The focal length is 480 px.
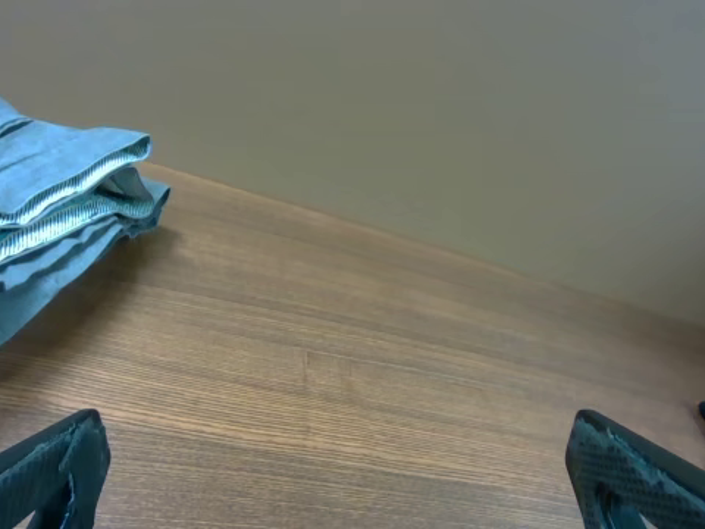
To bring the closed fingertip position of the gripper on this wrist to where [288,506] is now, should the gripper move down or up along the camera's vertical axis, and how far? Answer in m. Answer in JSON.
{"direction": "down", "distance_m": 0.103}

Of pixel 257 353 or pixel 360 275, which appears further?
pixel 360 275

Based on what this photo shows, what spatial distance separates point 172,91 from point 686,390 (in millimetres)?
711

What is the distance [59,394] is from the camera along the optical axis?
27.1 centimetres

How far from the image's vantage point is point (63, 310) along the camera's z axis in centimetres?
32.5

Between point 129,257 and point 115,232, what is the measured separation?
0.067 meters

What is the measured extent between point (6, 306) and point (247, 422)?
0.500 ft

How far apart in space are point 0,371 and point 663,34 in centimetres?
70.4

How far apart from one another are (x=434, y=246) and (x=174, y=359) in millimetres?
433

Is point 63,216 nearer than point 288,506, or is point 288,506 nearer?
point 288,506

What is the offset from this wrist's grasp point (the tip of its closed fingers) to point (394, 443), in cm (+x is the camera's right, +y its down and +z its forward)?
(3.3, 9.3, 24.3)

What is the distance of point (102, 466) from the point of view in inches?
3.67

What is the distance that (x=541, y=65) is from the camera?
21.86 inches

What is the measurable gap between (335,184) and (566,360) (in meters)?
0.343

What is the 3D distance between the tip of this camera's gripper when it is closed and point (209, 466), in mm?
208

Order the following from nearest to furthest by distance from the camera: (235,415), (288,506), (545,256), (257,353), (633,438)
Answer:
(633,438) → (288,506) → (235,415) → (257,353) → (545,256)

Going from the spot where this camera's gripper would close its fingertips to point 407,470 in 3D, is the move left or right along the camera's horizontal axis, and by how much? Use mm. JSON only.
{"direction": "right", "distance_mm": 40}

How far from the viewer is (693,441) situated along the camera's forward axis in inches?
19.54

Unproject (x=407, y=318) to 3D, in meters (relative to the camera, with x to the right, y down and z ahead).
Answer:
(0.056, 0.055, 0.489)

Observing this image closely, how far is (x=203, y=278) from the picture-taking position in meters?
0.416

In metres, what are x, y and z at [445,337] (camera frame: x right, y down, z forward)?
(0.094, 0.074, 0.487)

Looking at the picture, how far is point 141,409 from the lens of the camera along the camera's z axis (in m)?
0.284

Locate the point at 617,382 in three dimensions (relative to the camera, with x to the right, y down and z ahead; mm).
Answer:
(299, 133, 540)

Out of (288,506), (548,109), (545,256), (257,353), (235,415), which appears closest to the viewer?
(288,506)

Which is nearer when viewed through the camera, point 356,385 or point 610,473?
point 610,473

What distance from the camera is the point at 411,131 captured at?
584mm

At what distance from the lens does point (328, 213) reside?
0.632 meters
